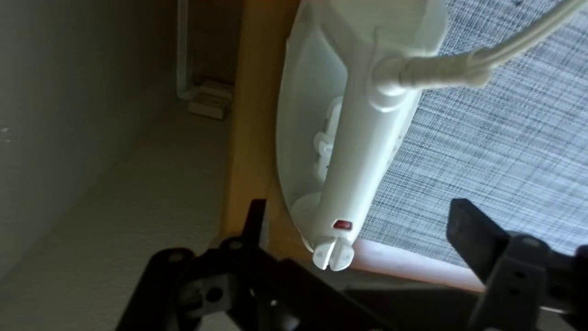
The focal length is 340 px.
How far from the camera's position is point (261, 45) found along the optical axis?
263 millimetres

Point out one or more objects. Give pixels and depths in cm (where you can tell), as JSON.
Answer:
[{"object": "iron", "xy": [354, 151]}, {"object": "cord", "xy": [506, 53]}, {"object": "mat", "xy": [500, 151], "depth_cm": 31.3}]

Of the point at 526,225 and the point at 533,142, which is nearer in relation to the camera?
the point at 533,142

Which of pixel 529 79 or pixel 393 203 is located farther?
pixel 393 203

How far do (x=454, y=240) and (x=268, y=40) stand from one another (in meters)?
0.19

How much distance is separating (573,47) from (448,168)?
0.13 meters

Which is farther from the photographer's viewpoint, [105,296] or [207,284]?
[105,296]

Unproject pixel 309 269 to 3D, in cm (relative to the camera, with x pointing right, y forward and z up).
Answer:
(1.6, 41.4, -12.5)

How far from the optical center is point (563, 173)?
0.33 m

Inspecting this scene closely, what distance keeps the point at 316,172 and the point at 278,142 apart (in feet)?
0.15

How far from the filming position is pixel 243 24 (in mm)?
256

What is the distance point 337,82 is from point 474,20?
0.366 feet

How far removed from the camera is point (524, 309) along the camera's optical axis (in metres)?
0.08

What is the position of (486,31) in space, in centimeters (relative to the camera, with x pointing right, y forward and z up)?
(14.6, 25.9, 10.5)

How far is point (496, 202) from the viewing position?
34.5cm

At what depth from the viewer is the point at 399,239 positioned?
1.238 ft

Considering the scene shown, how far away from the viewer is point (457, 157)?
12.51 inches

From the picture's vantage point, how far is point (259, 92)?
0.926 ft
